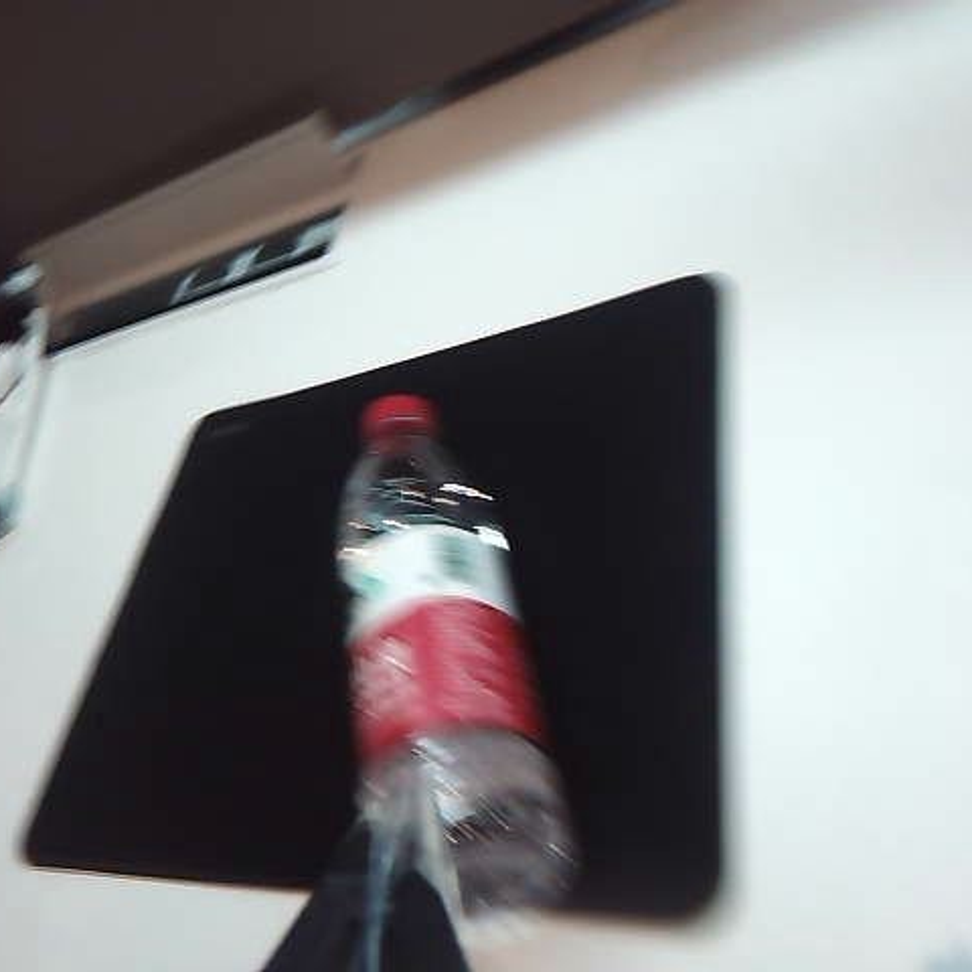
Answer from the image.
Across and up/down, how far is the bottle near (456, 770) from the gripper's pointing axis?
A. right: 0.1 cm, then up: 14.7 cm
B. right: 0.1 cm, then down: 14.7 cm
B
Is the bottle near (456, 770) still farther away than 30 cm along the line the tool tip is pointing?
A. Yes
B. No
B
